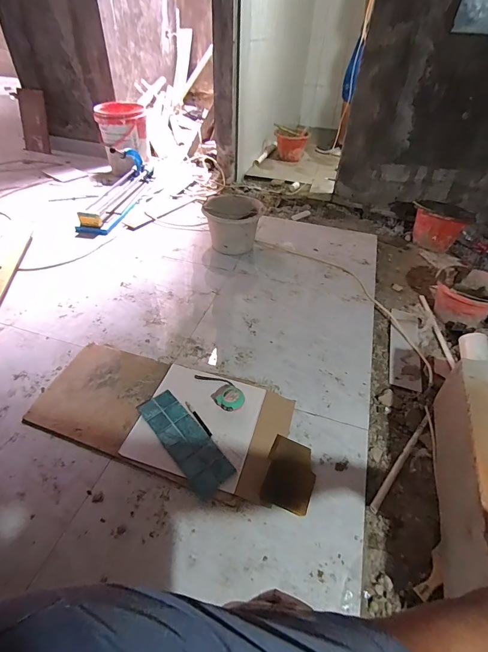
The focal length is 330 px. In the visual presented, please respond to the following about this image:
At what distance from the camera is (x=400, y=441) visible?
36.31 inches

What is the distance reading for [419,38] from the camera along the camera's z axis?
66.31 inches

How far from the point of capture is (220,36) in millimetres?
1979

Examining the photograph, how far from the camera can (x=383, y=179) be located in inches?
81.71

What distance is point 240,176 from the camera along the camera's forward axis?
2.476 metres

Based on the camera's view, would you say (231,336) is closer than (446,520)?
No

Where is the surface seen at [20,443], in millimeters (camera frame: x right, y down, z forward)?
(-573, 301, 852)

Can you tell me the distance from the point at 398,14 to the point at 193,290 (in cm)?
172.0

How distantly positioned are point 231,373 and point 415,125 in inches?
74.20

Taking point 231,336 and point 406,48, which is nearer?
point 231,336

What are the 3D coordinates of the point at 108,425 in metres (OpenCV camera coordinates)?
(-0.351, 0.258, 0.866)

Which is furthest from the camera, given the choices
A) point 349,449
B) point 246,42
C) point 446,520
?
point 246,42

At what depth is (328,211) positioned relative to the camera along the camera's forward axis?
2.165 meters

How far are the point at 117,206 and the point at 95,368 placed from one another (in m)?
1.155

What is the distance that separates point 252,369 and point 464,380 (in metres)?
0.565

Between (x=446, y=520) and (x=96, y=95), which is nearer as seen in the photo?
(x=446, y=520)

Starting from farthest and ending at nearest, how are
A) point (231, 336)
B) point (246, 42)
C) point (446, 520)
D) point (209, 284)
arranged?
point (246, 42) > point (209, 284) > point (231, 336) > point (446, 520)

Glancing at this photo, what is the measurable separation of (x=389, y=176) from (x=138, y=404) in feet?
6.602

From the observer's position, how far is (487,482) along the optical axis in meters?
0.627

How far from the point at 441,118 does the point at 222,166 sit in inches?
53.22

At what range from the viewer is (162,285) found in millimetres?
1357

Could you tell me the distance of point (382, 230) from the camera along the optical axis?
2.000 meters

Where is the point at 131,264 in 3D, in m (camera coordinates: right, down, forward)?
(-0.489, -0.267, 1.450)
